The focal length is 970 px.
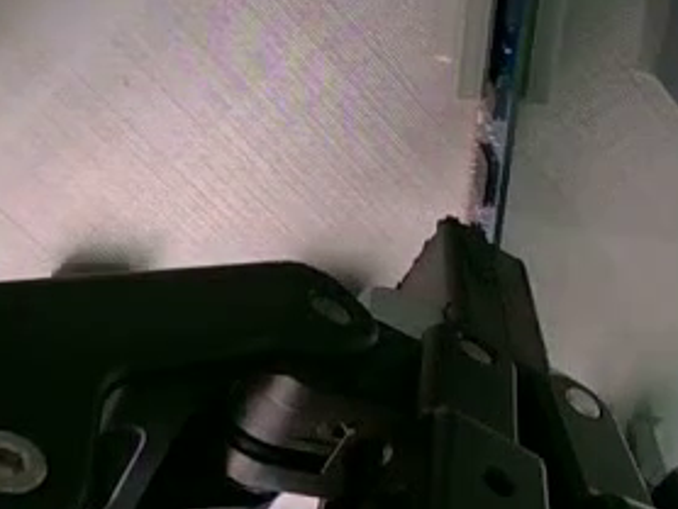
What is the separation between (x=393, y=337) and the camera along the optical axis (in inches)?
5.05

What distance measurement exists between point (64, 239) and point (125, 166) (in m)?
0.02

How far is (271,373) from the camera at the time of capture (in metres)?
0.11

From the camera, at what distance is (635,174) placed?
0.587ft

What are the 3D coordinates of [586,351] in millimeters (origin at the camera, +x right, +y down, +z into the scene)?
(51, 20, 196)

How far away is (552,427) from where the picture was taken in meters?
0.12

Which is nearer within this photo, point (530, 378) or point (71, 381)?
point (71, 381)

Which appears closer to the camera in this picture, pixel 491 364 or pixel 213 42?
pixel 491 364

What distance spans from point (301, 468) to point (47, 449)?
39 millimetres

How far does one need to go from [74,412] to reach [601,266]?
128 mm

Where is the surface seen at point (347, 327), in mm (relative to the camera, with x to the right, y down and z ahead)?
(1, 9, 117)

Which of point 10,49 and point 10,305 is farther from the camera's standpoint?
point 10,49

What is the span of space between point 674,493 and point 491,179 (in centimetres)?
6.1

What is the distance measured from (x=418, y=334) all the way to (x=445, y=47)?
0.204ft

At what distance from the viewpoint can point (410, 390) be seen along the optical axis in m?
0.12

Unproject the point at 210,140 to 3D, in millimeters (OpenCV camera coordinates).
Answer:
(-23, -21, 183)

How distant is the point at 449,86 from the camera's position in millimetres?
175

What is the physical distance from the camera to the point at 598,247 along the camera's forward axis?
0.610 ft

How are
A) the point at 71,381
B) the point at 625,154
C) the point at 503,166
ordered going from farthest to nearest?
the point at 625,154
the point at 503,166
the point at 71,381

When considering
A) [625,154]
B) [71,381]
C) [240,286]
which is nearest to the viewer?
[71,381]

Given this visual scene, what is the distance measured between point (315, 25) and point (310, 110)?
1.5 centimetres

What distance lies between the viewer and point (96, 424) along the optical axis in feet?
0.28

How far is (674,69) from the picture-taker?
0.16 m
